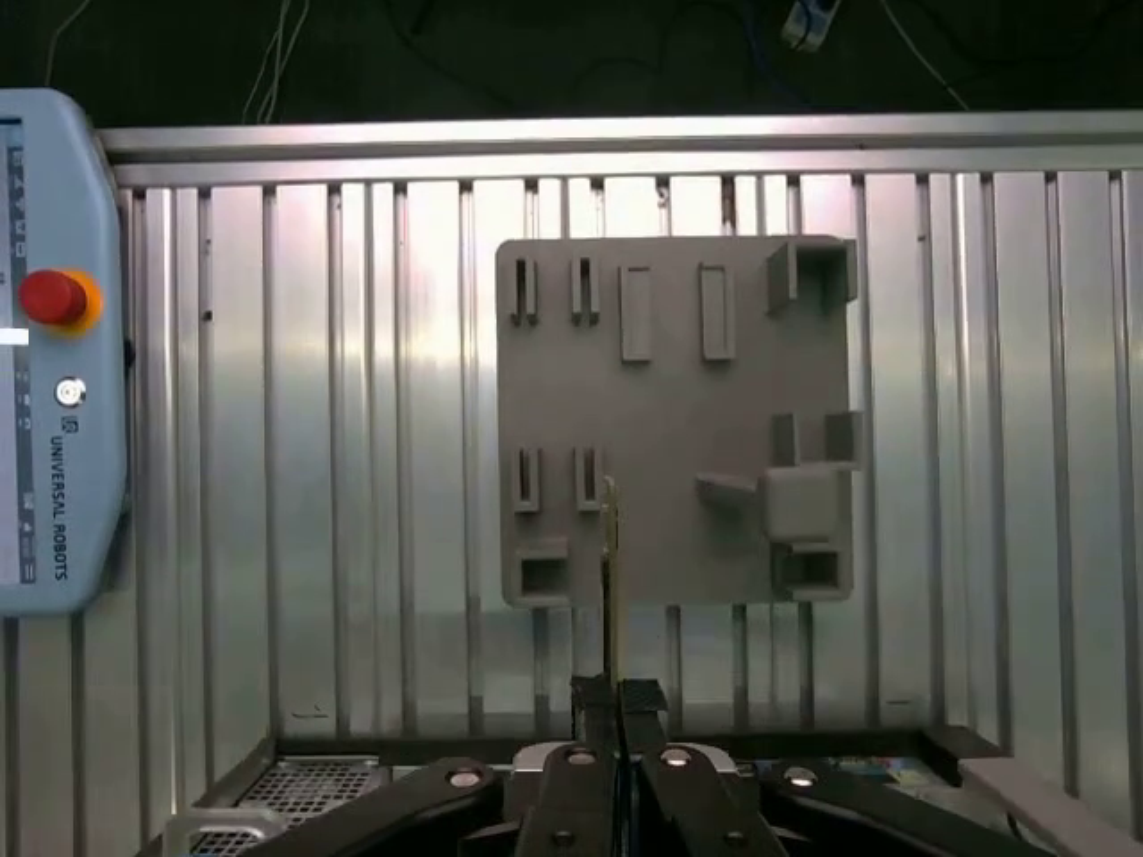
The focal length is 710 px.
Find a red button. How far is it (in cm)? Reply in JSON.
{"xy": [56, 299], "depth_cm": 37.3}
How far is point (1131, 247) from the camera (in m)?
0.430
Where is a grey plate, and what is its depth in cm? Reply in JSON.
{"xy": [677, 356], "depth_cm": 41.8}
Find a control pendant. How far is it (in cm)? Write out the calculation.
Position in the image: (56, 447)
Edge pixels: (64, 95), (64, 613)
Size in pixels = 613 - 95 = 518 px
Real size ≈ 29.1 cm
Distance from the camera = focal length · real size / size in pixels = 710 · 29.1 / 518 = 39.9 cm
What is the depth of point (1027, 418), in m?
0.427
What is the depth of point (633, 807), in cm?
11.8
